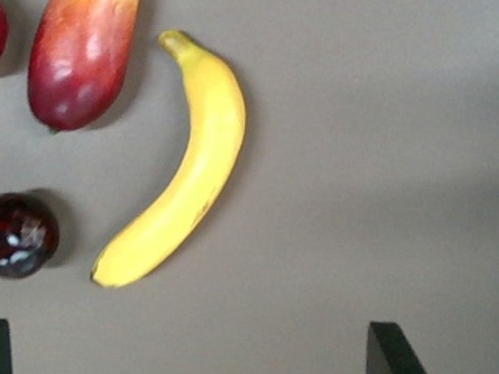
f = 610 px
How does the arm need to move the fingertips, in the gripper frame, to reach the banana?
right by 0.1 inches / up by 2.2 inches / forward by 9.9 inches
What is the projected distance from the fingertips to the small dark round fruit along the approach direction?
about 9.8 inches
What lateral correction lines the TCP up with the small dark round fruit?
left by 5.3 inches
